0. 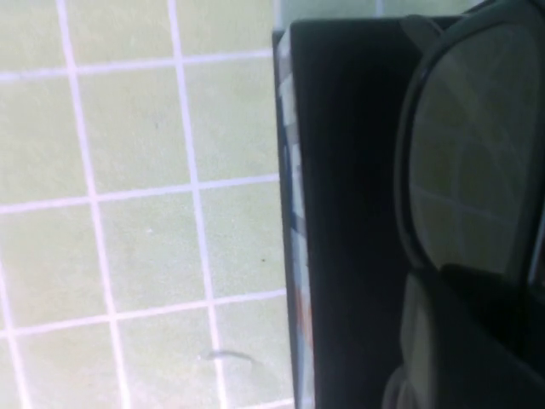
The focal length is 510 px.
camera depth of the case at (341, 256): 20.9 cm.
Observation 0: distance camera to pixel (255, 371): 21.5 cm.
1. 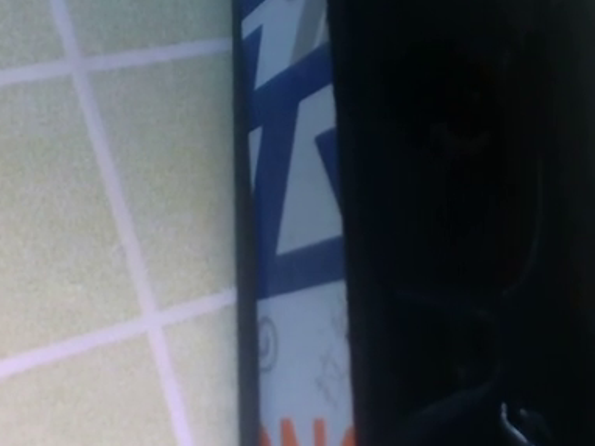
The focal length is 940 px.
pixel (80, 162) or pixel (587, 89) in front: Pixel (587, 89).
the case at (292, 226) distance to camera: 16.0 cm.
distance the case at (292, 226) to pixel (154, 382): 3.7 cm.
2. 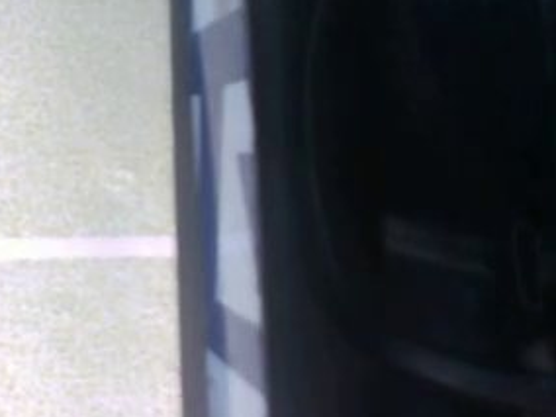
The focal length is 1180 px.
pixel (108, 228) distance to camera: 15.1 cm.
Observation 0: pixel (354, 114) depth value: 20.0 cm.
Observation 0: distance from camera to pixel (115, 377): 20.9 cm.
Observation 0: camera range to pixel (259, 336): 21.4 cm.
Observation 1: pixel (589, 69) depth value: 13.9 cm.
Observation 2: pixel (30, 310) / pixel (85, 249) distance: 1.0 cm.
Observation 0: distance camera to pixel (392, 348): 21.2 cm.
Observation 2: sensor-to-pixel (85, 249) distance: 15.0 cm.
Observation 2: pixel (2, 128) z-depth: 14.7 cm.
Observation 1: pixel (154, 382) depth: 16.6 cm.
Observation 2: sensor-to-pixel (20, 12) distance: 14.8 cm.
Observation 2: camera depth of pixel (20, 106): 14.8 cm.
